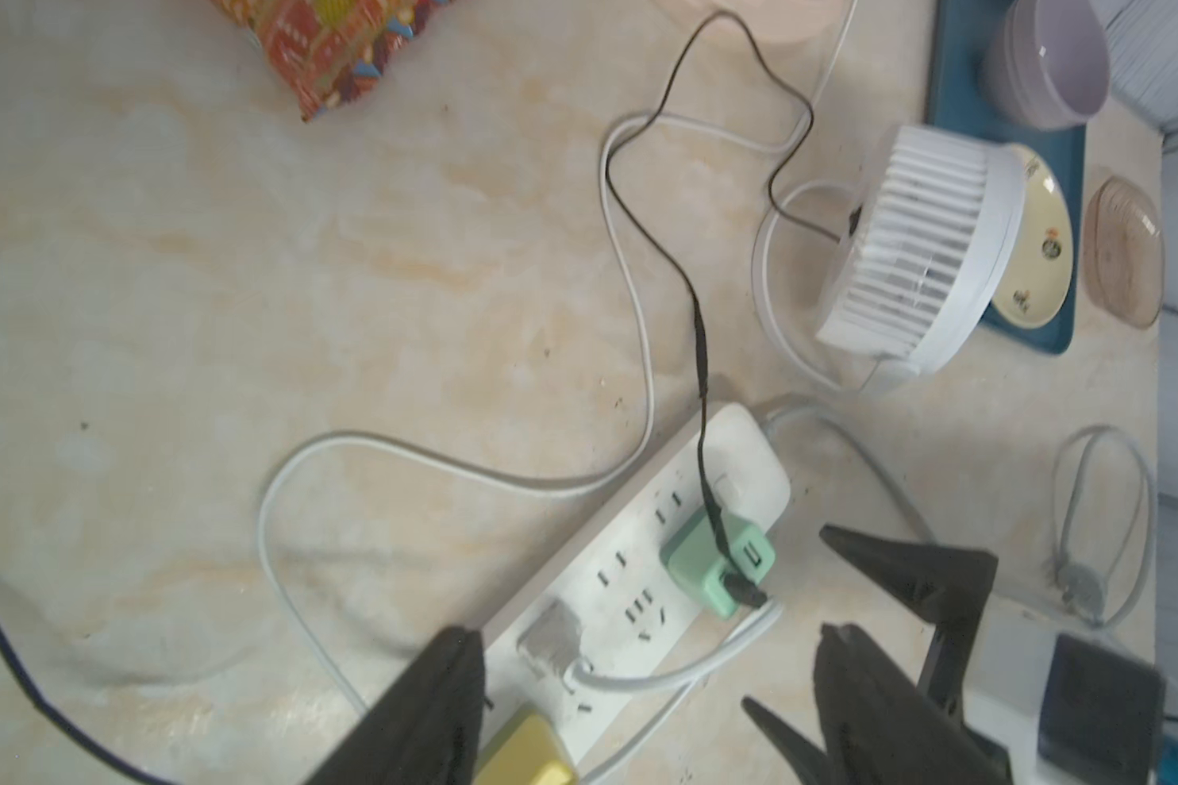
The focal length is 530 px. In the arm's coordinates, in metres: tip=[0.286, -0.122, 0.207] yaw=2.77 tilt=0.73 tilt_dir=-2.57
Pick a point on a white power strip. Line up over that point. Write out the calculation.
White power strip: pixel (610, 578)
Spot straight below the gripper: (448, 469)
Gap right in the image ≈ 0.076 m
Gap up in the image ≈ -0.053 m
Image right, in the arm's axes = (cos(yaw), sin(yaw)) = (cos(2.77), sin(2.77)) = (-0.932, 0.363)
Image up, in the arm's axes = (-sin(yaw), cos(yaw)) = (-0.363, -0.932)
Move = gap right × image right + gap up × image up = 0.076 × (-0.932, 0.363) + (-0.053) × (-0.363, -0.932) = (-0.052, 0.077) m
Goal = tip + move = (0.286, -0.122) + (-0.052, 0.077) = (0.234, -0.045) m
Distance to move = √((-0.052)² + 0.077²) = 0.093 m
Lined up before moving (within 0.02 m)? 0.093 ≥ 0.02, so no
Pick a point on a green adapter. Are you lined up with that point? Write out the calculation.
Green adapter: pixel (694, 561)
Spot straight below the gripper: (448, 469)
Gap right in the image ≈ 0.109 m
Gap up in the image ≈ -0.042 m
Image right, in the arm's axes = (cos(yaw), sin(yaw)) = (cos(2.77), sin(2.77)) = (-0.932, 0.363)
Image up, in the arm's axes = (-sin(yaw), cos(yaw)) = (-0.363, -0.932)
Move = gap right × image right + gap up × image up = 0.109 × (-0.932, 0.363) + (-0.042) × (-0.363, -0.932) = (-0.086, 0.079) m
Goal = tip + move = (0.286, -0.122) + (-0.086, 0.079) = (0.200, -0.043) m
Distance to move = √((-0.086)² + 0.079²) = 0.117 m
Lined up (within 0.02 m)? 0.117 ≥ 0.02, so no
